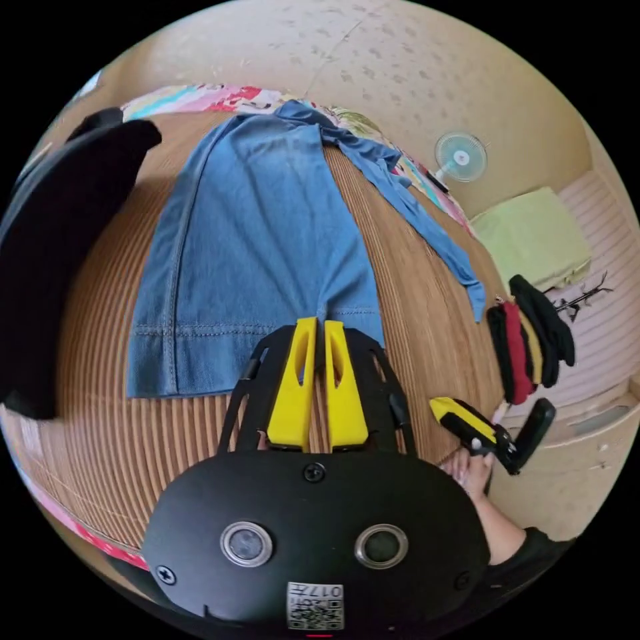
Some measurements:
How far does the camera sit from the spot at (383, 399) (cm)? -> Estimated at 7.5 centimetres.
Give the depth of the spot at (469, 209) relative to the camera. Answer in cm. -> About 132.5 centimetres from the camera.
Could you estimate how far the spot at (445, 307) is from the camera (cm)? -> Close to 33.5 centimetres.
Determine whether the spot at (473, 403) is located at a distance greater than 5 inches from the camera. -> Yep
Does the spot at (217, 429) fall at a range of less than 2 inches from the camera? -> Nope
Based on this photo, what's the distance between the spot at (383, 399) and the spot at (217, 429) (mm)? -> approx 118 millimetres
